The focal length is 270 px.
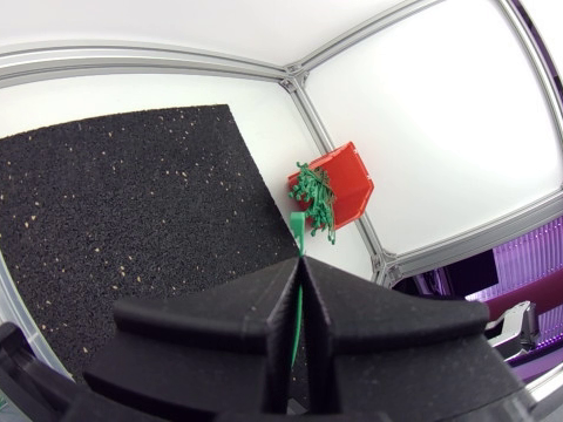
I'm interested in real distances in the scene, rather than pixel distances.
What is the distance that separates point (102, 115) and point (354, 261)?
0.697 m

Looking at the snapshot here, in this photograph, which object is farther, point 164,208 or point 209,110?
point 209,110

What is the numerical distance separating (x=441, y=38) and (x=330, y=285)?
81.5 centimetres

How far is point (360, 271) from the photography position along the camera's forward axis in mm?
750

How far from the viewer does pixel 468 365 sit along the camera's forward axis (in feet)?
0.099

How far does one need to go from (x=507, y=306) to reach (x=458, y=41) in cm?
240.4

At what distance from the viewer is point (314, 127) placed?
0.790 metres

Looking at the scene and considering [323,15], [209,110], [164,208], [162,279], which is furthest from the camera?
[323,15]

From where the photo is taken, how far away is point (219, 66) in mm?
482

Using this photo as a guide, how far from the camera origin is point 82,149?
24.6 cm

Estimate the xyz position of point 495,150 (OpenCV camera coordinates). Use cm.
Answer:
(62.1, -16.5, 57.6)

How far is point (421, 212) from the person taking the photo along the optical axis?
0.754 m

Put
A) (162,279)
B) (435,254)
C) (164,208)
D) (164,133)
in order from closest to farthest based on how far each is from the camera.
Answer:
(162,279) < (164,208) < (164,133) < (435,254)

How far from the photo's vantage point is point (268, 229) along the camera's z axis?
0.473 m

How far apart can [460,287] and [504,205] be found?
4.603ft

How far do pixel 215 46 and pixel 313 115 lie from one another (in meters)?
0.398

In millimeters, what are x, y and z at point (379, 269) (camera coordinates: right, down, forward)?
(317, 194, 816)

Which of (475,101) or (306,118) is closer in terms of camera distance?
(475,101)

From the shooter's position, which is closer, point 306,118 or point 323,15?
point 323,15

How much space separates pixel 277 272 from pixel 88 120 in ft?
1.068

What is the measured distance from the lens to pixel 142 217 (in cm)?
29.4

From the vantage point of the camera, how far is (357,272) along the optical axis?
0.730 m

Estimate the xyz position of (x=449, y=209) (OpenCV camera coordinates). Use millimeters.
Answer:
(518, 3, 706)
